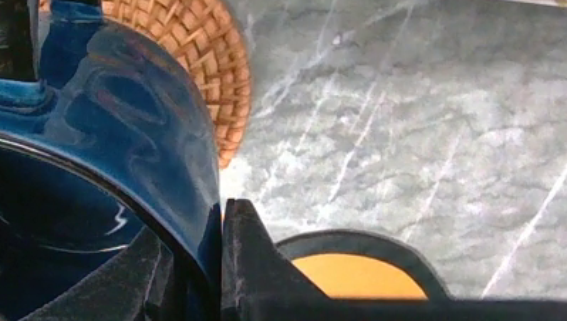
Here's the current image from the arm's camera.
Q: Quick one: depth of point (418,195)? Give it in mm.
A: roughly 238 millimetres
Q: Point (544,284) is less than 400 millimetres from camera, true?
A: yes
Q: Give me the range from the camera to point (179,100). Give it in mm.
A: roughly 129 millimetres
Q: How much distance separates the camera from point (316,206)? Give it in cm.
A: roughly 23.8 centimetres
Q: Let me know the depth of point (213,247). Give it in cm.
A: roughly 11.2 centimetres
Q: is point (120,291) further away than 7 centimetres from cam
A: yes
